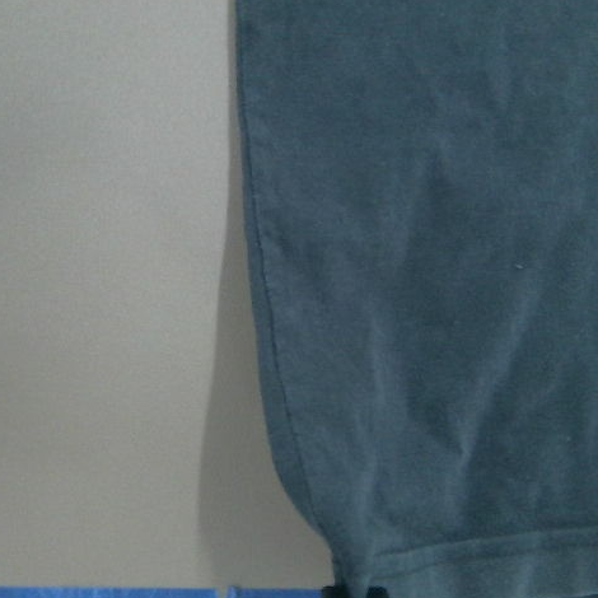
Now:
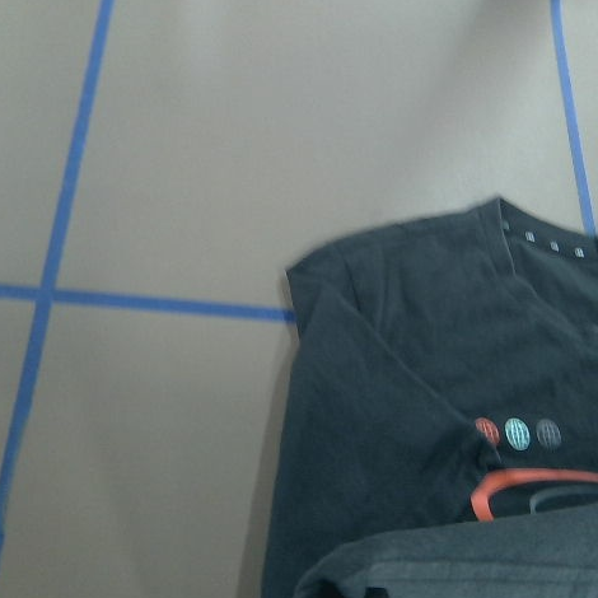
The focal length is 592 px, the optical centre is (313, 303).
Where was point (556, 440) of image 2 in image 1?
out of view
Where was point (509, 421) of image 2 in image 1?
out of view
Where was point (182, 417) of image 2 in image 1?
out of view
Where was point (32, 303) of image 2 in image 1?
out of view
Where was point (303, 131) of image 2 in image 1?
out of view
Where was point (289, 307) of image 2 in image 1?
out of view
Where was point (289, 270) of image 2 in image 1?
out of view
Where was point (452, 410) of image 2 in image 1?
out of view
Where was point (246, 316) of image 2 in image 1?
out of view
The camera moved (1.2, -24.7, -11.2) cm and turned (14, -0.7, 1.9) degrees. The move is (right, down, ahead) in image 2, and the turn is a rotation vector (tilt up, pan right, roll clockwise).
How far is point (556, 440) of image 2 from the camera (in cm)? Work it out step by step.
In image 1: out of view, so can't triangulate
Depth ≈ 40.4 cm
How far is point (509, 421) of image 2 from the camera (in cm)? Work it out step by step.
In image 1: out of view, so can't triangulate
Depth ≈ 40.4 cm
